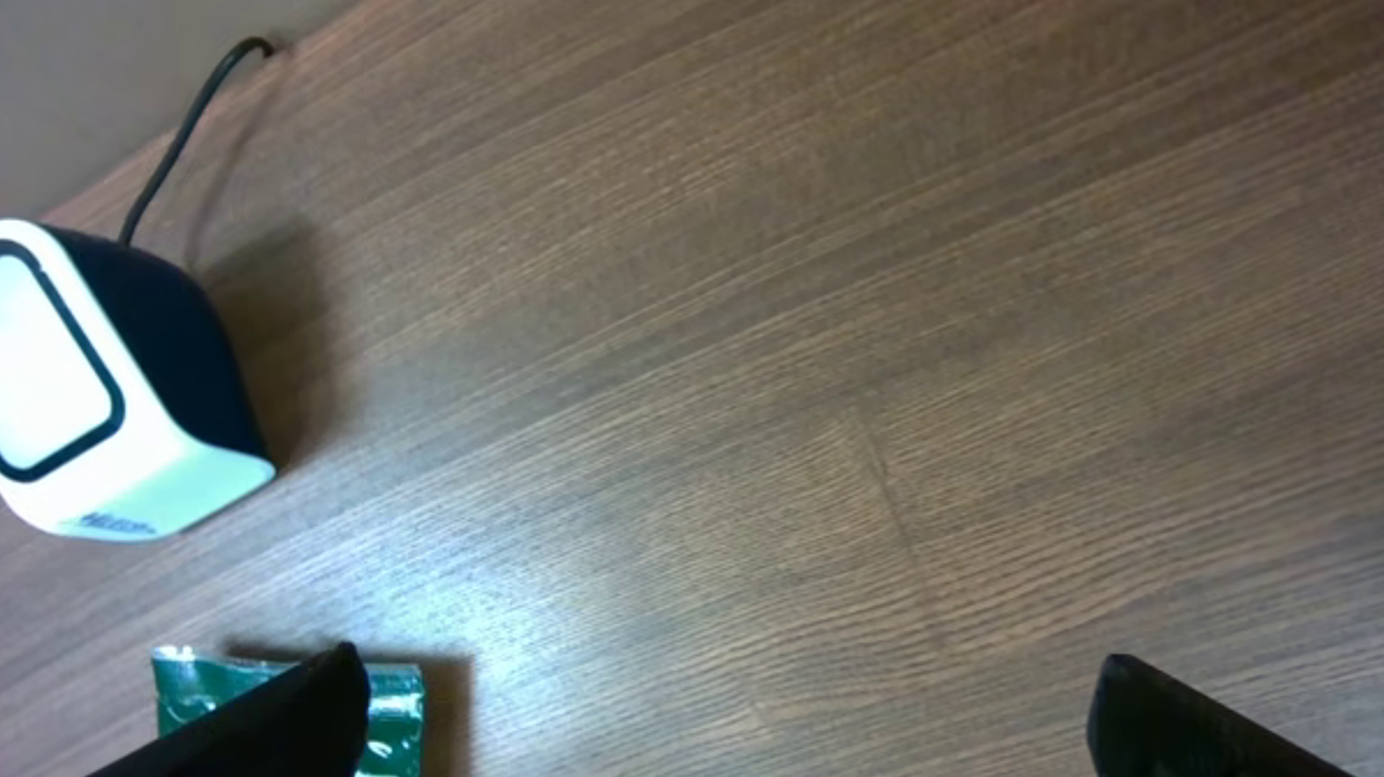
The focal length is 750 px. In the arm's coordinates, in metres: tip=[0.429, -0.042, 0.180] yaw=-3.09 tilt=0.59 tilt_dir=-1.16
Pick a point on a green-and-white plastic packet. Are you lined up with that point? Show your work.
Green-and-white plastic packet: pixel (202, 680)
Where the gripper would land: (848, 568)
Gap right in the picture ≈ -0.279 m
Gap up in the picture ≈ -0.055 m
Picture right, in the arm's axes = (cos(yaw), sin(yaw)) = (cos(-3.09), sin(-3.09)) = (-0.999, -0.052)
Picture up, in the arm's axes = (-sin(yaw), cos(yaw)) = (0.052, -0.999)
Move = gap right × picture right + gap up × picture up = -0.279 × (-0.999, -0.052) + (-0.055) × (0.052, -0.999) = (0.276, 0.069) m
Target = tip + move = (0.429, -0.042) + (0.276, 0.069) = (0.705, 0.027) m
Length of the move = √(0.276² + 0.069²) = 0.284 m
Lined up (within 0.02 m)? 0.284 ≥ 0.02, so no
